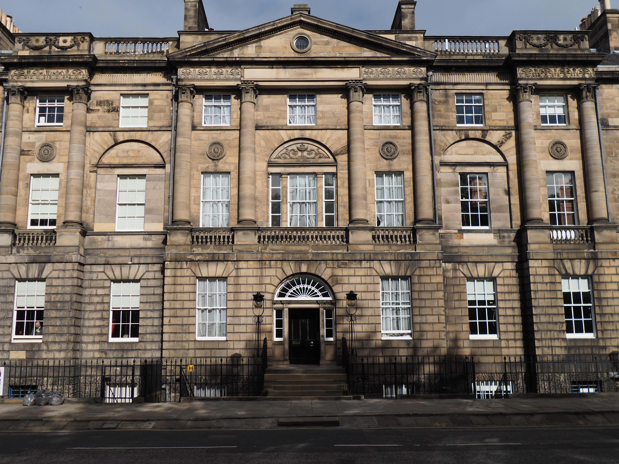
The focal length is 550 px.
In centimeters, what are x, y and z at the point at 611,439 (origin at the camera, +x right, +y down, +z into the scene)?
(735, 505, 1370)

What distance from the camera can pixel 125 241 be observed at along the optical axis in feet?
78.1

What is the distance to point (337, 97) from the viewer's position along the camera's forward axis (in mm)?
24946

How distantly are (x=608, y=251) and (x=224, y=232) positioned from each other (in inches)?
635

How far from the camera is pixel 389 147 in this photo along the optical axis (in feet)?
80.8

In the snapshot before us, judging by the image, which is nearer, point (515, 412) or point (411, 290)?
point (515, 412)

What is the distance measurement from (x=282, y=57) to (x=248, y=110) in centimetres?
286

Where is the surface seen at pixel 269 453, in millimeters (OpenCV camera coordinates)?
(-856, 4782, 11967)

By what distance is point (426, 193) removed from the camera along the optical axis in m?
23.9

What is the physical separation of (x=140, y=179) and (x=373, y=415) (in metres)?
14.6

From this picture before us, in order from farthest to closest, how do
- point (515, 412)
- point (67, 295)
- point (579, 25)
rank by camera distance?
point (579, 25) > point (67, 295) > point (515, 412)

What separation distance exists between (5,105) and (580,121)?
2589 centimetres

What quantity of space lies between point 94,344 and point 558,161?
70.8 feet

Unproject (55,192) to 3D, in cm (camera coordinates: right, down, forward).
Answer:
(-1117, -172, 2407)

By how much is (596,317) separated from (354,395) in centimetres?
1097

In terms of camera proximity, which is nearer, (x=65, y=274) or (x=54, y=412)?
(x=54, y=412)

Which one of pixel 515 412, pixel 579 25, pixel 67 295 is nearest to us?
pixel 515 412

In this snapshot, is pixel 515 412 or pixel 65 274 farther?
pixel 65 274

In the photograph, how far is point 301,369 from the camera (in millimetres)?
21593

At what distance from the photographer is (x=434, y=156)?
24.7 m

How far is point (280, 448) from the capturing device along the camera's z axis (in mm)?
12378

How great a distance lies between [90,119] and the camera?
2460cm

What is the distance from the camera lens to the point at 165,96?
2487 centimetres
